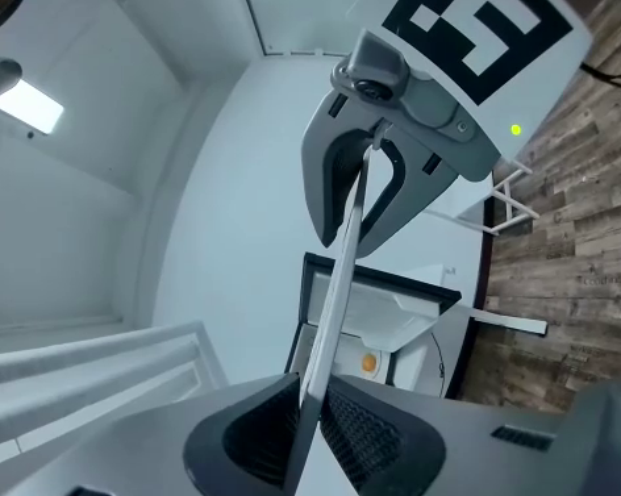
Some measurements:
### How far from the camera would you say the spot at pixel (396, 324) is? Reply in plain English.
The camera is separated from the spot at pixel (396, 324) by 58.4 cm.

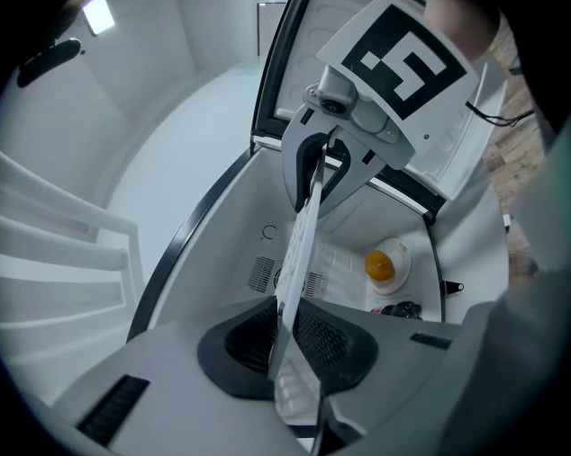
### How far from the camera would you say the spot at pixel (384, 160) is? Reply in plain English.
The camera is separated from the spot at pixel (384, 160) by 9.7 cm.

